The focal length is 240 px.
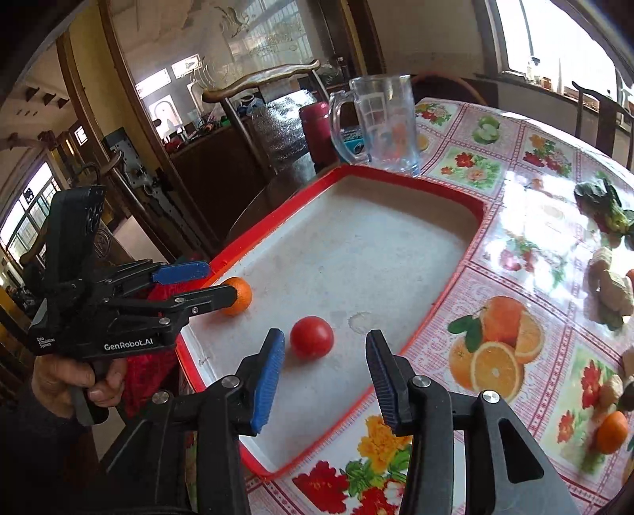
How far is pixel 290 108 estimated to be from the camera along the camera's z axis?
1.991ft

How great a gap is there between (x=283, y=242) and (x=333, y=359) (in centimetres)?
15.6

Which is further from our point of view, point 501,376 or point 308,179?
point 308,179

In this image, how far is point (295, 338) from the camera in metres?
0.17

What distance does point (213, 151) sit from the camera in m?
0.96

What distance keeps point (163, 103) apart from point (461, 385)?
5.41m

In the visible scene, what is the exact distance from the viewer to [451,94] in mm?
1131

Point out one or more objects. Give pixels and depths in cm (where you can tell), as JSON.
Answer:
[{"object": "tomato", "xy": [311, 337], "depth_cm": 16.4}, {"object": "orange", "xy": [242, 295]}]

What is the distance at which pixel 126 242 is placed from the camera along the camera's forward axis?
237.8 centimetres

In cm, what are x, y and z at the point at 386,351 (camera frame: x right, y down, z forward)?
(2.7, 3.3, 9.7)

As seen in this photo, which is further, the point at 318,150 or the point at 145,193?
the point at 145,193

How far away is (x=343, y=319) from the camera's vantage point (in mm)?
196

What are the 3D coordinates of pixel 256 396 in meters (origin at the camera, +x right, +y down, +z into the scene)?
(-0.023, 0.042, 0.073)

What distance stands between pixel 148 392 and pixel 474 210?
685mm

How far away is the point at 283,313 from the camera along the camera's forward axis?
0.21 m

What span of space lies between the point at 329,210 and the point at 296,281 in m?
0.11

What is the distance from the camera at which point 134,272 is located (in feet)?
0.56

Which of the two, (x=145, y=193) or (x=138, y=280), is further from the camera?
(x=145, y=193)
